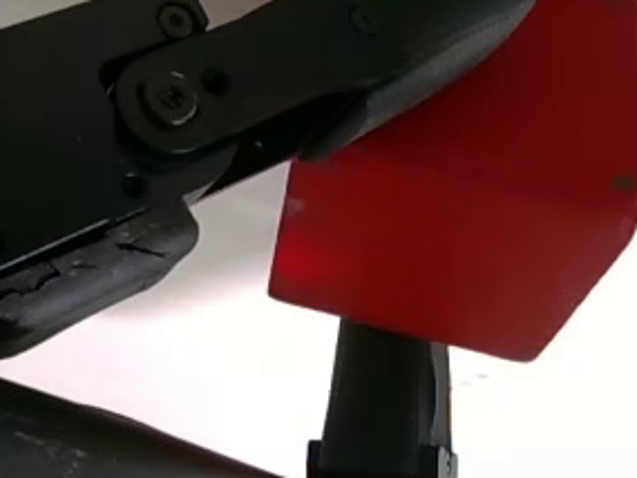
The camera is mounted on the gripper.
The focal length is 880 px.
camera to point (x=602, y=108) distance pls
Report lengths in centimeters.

12.4cm

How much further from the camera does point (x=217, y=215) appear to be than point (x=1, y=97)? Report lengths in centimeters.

14.4cm

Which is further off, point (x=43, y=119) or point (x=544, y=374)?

point (x=544, y=374)

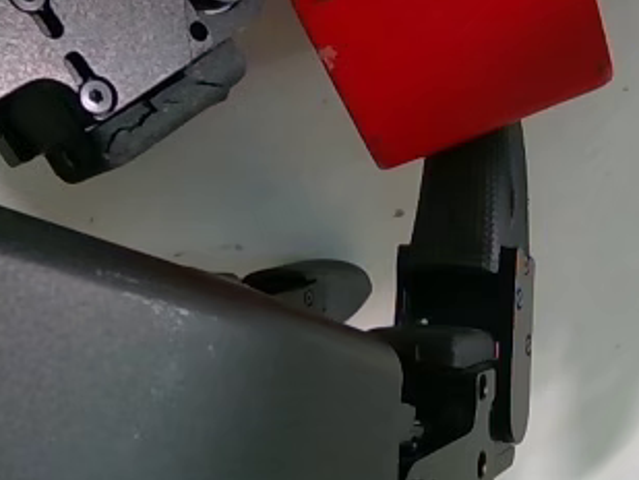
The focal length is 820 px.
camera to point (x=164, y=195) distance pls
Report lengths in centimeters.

22.0cm

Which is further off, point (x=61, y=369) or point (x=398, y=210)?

point (x=398, y=210)

